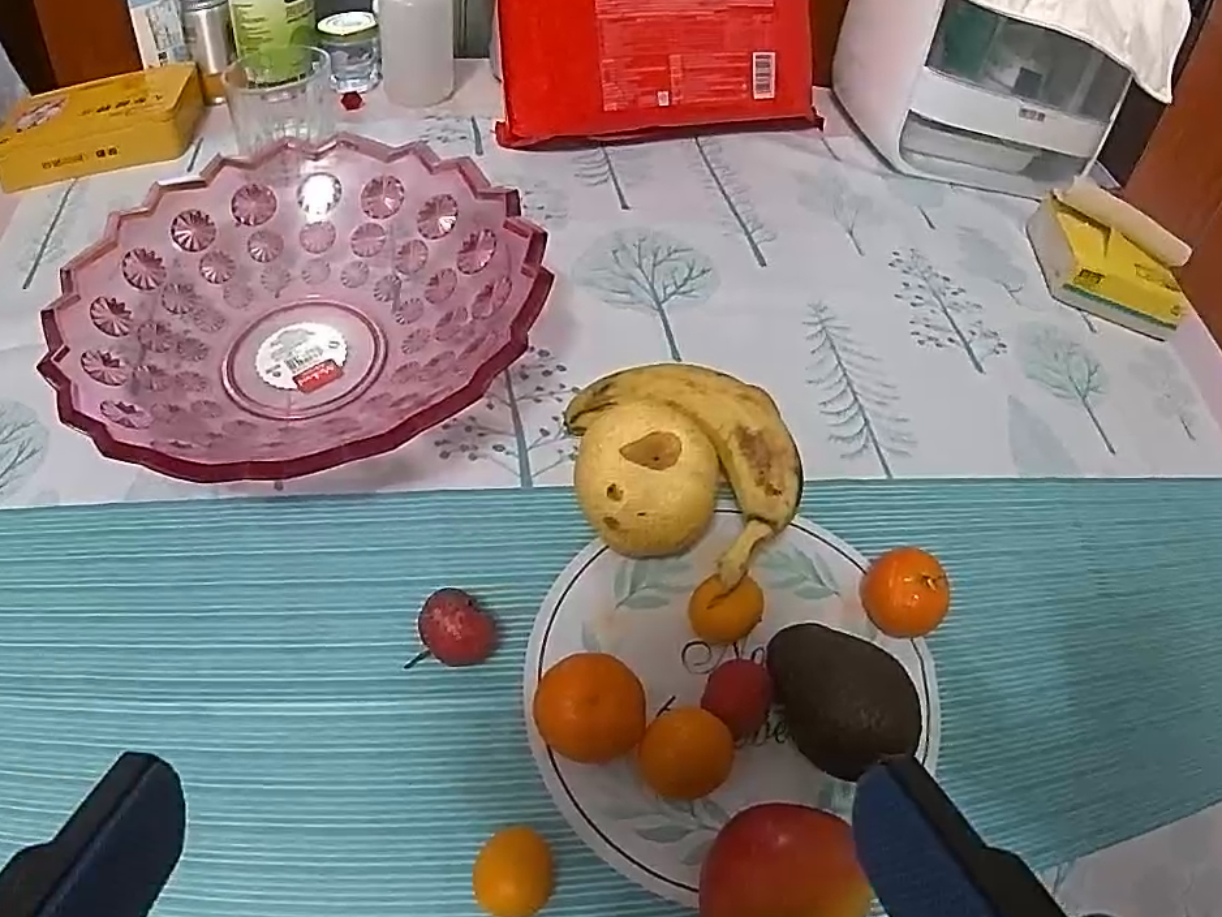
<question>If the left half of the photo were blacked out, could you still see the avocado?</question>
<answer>Yes.</answer>
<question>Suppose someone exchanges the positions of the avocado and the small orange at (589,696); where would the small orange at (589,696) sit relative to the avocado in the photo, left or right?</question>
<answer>Right.</answer>
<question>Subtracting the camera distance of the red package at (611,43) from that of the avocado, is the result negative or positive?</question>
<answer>Negative.</answer>
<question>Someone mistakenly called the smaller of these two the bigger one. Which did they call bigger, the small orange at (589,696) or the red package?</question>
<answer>The small orange.</answer>
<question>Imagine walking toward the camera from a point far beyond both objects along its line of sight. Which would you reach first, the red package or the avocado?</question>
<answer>The red package.</answer>
